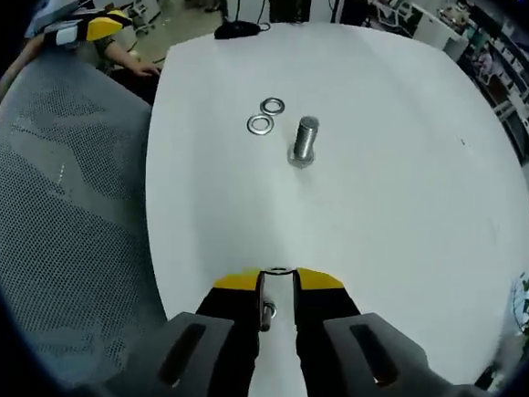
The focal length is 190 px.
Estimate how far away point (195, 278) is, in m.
0.19
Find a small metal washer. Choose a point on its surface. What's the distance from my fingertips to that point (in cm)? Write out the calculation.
Where the fingertips would meet: at (285, 263), depth ≈ 12.8 cm
Small metal washer: at (261, 131), depth ≈ 25.7 cm
Ahead = object depth - fingertip depth = 25.7 - 12.8 = 12.9 cm
Right of the fingertips ≈ -2.3 cm
Down from the fingertips ≈ -12.8 cm
Distance = √(ahead² + right² + down²) = √(12.9² + (-2.3)² + (-12.8)²) = 18.3 cm
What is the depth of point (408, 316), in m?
0.16
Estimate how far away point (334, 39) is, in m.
0.38
